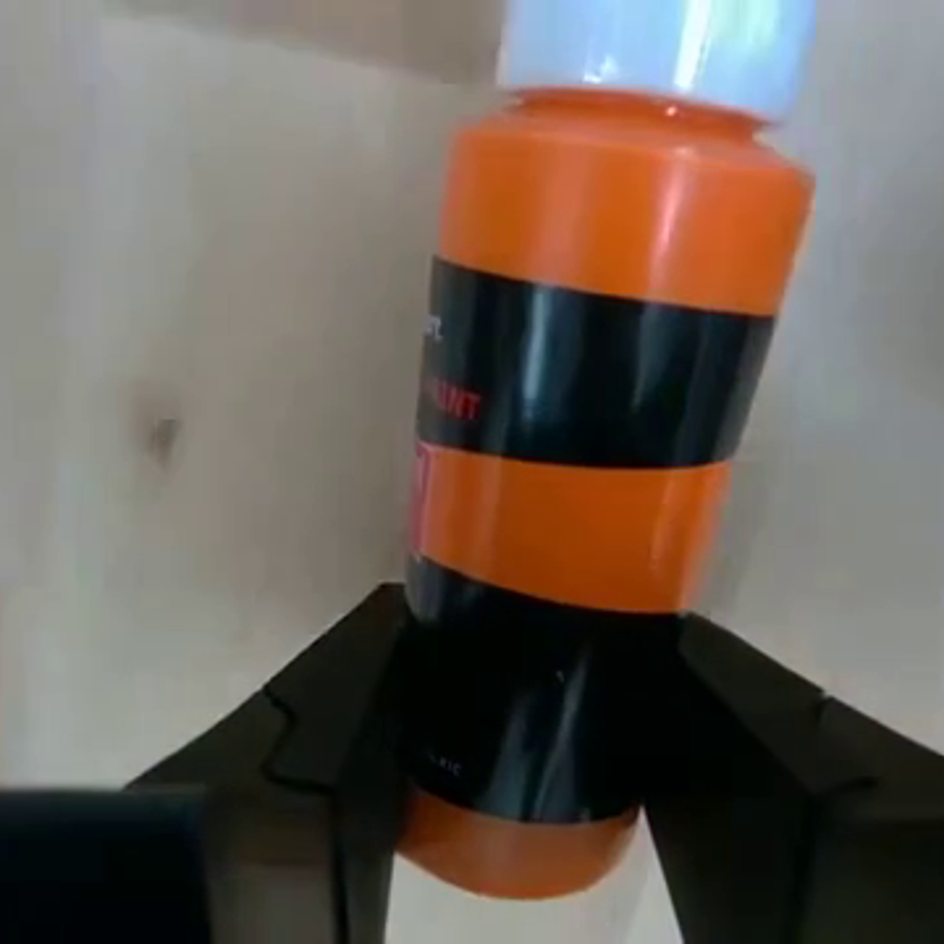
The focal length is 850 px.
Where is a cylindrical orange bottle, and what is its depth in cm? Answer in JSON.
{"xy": [628, 208], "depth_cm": 6.6}
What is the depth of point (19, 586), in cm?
11.7
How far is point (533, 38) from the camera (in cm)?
7.0
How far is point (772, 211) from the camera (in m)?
0.070
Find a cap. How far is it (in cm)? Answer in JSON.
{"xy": [704, 51], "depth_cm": 6.5}
